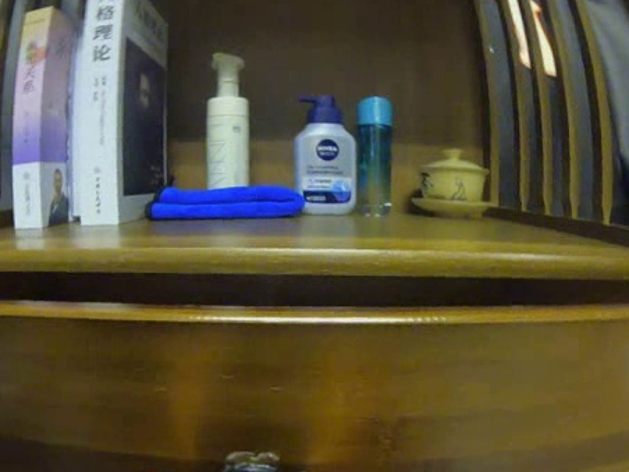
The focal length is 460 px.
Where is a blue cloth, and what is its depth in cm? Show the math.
Location: (253, 201)
Opposite edges: (153, 204), (303, 200)
Size in pixels = sqrt((303 - 153)**2 + (204 - 200)**2) = 150 px
Physical size ~ 13.2 cm
Depth = focal length * physical size / size in pixels = 460 * 13.2 / 150 = 40.5 cm
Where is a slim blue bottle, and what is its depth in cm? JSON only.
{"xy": [372, 110], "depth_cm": 41.6}
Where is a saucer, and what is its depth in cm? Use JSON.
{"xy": [451, 208], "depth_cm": 43.4}
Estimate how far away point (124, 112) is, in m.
0.347
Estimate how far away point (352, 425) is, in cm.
14.1
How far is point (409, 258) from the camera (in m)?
0.207
